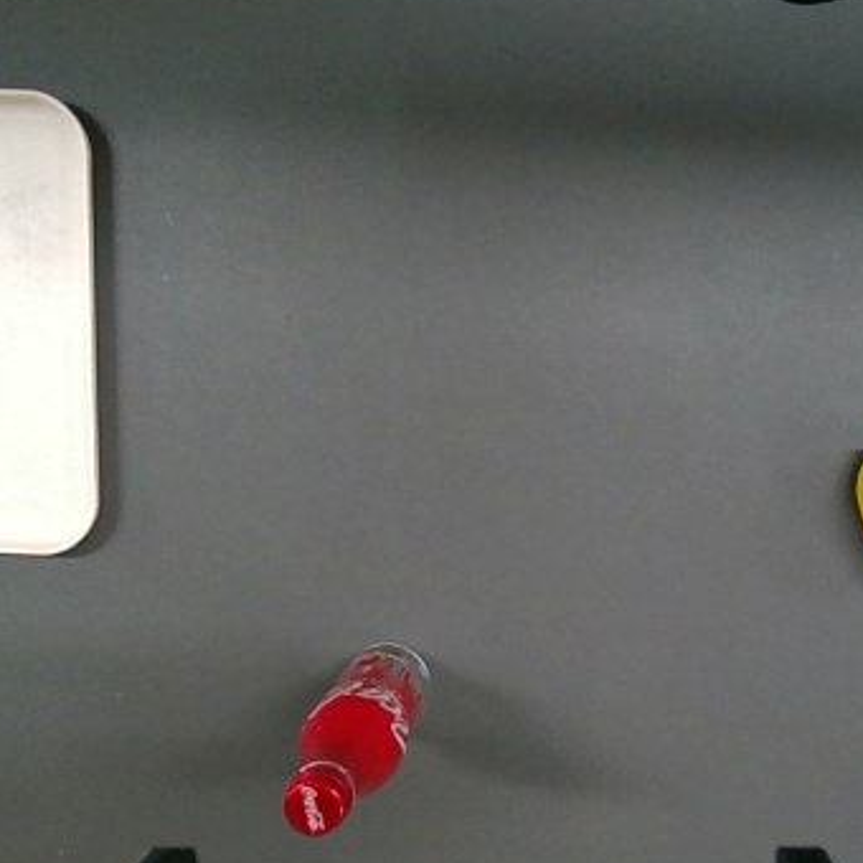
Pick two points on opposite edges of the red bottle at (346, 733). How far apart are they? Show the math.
True size: about 5.1 cm
Opposite edges: (314, 709), (394, 771)
Size in the image = sqrt((394 - 314)^2 + (771 - 709)^2) = 101 px
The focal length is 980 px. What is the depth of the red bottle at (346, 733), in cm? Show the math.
Distance from the camera = focal length * true size / size in the image = 980 * 5.1 / 101 = 49.5 cm
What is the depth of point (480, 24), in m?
0.557
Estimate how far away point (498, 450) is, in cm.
59.0
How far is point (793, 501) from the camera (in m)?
0.591
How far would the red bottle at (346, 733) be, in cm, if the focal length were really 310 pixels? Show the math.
Distance from the camera = focal length * true size / size in the image = 310 * 5.1 / 101 = 15.7 cm
